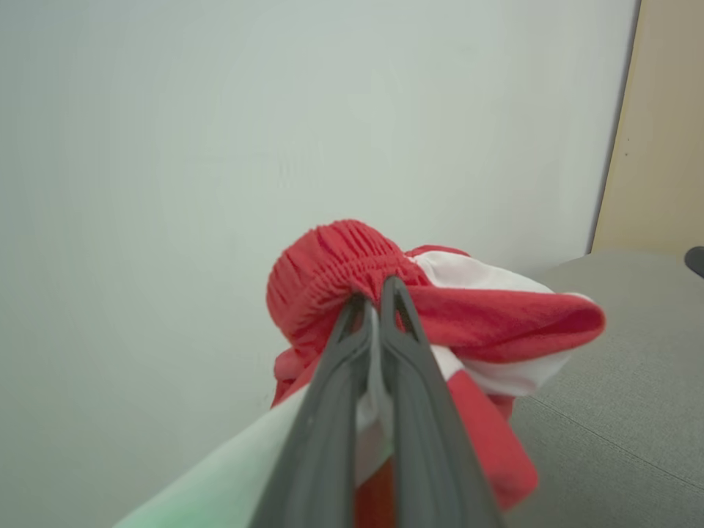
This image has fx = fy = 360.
At what distance from the camera does the surface at x=381, y=296 appear? Round it.
0.11 m.
Does the camera see the surface at x=35, y=394 at a greater distance than the surface at x=176, y=424? (yes/no)
No.
What is the depth value of the surface at x=130, y=174? Round it.
0.42 m.
If I drew a straight line from the surface at x=187, y=340 to the surface at x=176, y=424, how long would it be? Round it.
0.13 m.
